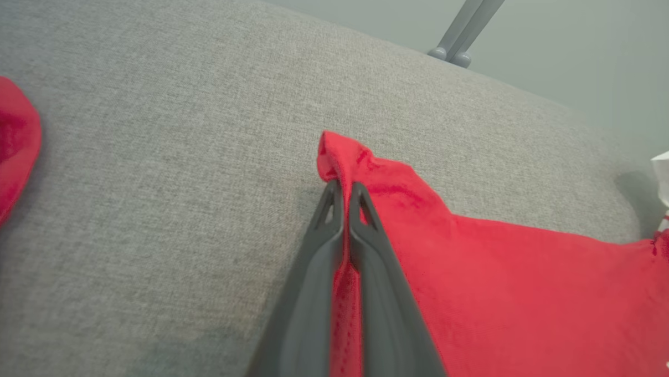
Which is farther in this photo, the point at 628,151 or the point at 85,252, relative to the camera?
the point at 628,151

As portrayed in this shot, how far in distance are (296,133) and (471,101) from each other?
0.15 metres

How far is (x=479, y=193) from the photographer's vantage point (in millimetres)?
158

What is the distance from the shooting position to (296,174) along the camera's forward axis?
0.13m

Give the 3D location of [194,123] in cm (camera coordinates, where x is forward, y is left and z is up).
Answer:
(12.8, 6.7, 3.1)

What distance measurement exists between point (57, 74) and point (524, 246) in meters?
0.25

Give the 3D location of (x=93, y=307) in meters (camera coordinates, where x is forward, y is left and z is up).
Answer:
(0.086, 0.077, -0.038)

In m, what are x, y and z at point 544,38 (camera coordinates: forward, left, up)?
(0.491, -0.405, 0.289)

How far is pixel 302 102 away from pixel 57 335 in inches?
5.40

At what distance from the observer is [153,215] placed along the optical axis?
10.4 centimetres

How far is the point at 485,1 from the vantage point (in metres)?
0.44

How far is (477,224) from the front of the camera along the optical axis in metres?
0.14

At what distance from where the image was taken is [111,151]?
11.1 centimetres

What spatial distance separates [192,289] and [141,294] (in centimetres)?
1.6

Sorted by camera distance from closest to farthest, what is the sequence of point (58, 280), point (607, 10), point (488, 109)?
point (58, 280)
point (488, 109)
point (607, 10)

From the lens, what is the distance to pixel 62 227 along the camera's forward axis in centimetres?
9.4

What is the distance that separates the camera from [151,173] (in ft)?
0.36

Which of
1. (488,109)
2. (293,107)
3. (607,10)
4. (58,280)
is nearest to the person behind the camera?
(58,280)

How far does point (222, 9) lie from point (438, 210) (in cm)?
19.2

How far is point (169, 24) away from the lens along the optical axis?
0.16m

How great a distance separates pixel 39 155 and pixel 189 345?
0.10 m

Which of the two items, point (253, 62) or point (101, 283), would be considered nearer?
point (101, 283)

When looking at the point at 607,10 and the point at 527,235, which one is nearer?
the point at 527,235
